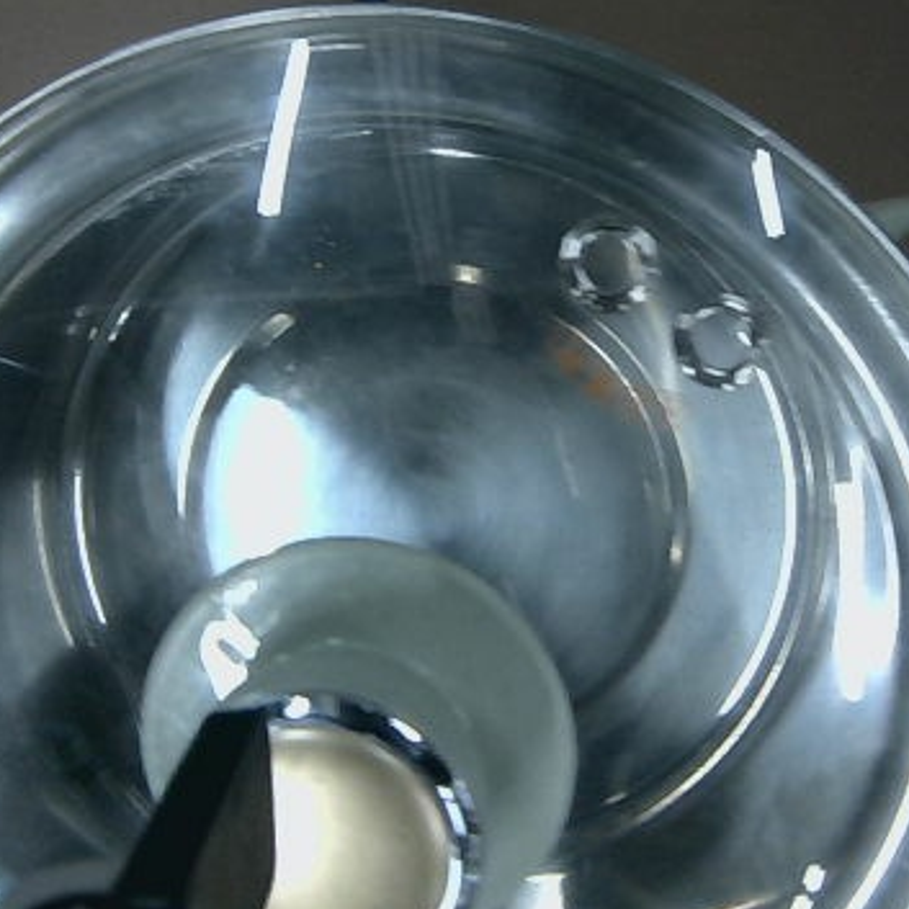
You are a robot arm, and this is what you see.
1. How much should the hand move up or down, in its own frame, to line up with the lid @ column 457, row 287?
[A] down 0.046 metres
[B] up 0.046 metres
B
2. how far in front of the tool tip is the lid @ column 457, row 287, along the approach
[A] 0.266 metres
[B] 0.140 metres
B
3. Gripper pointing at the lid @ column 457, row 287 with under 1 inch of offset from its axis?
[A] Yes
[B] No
B
